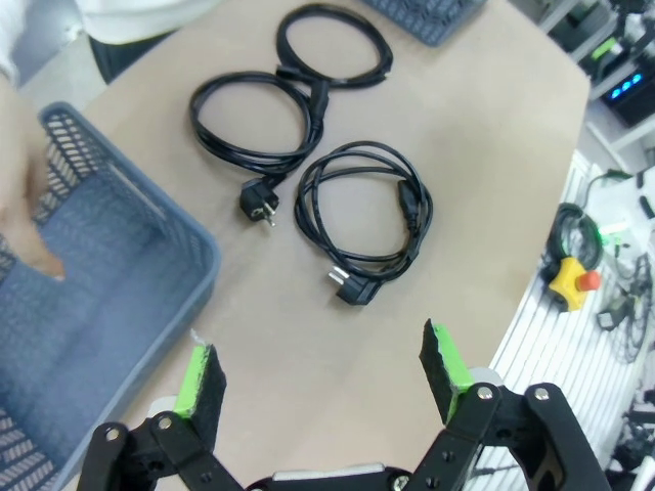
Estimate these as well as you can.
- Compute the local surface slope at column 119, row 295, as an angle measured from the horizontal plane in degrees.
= 1
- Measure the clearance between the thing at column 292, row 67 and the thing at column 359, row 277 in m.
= 0.08
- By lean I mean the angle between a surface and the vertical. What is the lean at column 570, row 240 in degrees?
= 77
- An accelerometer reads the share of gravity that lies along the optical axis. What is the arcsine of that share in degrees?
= 71
